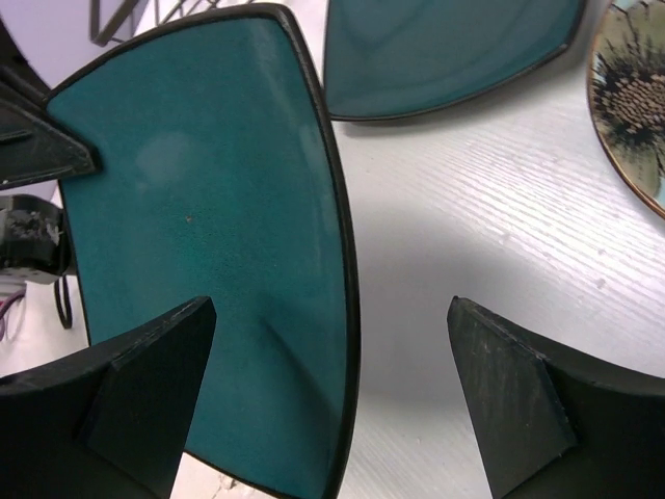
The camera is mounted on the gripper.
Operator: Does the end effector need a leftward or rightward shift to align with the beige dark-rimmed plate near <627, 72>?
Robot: right
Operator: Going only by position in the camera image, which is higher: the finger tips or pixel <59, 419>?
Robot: The finger tips
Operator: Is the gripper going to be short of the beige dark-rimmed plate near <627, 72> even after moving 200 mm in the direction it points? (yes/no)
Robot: No
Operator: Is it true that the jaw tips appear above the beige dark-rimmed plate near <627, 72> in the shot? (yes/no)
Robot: No
